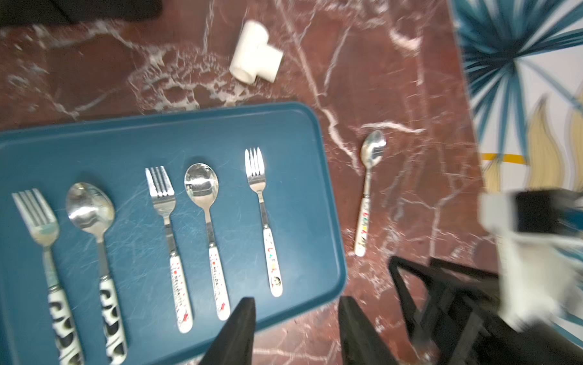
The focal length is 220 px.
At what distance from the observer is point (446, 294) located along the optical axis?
16.6 centimetres

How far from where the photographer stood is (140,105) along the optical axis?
0.27 meters

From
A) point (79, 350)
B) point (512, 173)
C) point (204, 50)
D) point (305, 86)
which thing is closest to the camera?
point (79, 350)

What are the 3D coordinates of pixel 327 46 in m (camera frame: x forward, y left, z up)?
(0.343, -0.057, 0.202)

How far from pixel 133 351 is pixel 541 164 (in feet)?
2.25

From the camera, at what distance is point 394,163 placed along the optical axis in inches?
14.32

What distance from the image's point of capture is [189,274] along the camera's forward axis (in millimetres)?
265

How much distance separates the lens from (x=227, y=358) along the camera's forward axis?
6.3cm

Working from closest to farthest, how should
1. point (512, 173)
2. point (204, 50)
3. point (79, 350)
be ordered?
point (79, 350) < point (204, 50) < point (512, 173)

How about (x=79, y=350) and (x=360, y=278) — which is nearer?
(x=79, y=350)

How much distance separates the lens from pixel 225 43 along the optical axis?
0.989 feet

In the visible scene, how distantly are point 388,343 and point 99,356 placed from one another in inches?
15.01

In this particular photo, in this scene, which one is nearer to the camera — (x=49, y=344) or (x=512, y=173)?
(x=49, y=344)

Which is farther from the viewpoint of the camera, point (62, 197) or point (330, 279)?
point (330, 279)

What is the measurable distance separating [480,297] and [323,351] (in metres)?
0.23

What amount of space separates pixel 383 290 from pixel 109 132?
42.7 cm

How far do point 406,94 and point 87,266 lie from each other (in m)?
0.50

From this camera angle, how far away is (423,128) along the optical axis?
1.263ft

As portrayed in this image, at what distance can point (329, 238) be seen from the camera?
319mm

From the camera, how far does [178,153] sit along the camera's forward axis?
272 millimetres

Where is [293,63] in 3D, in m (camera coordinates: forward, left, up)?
(0.326, -0.003, 0.168)

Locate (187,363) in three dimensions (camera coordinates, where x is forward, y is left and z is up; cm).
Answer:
(26.4, 12.6, -20.4)

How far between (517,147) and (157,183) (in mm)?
625
